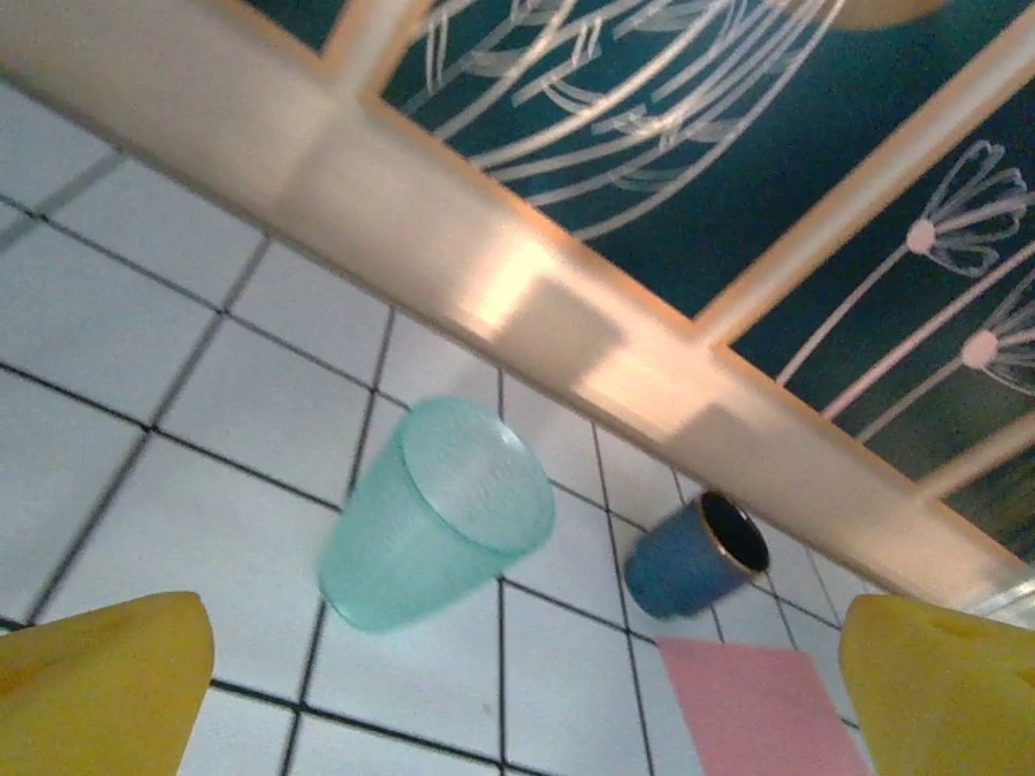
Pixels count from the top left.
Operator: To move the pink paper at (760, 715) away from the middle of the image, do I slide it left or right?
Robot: right
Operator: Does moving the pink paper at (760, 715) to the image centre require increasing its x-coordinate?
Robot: no
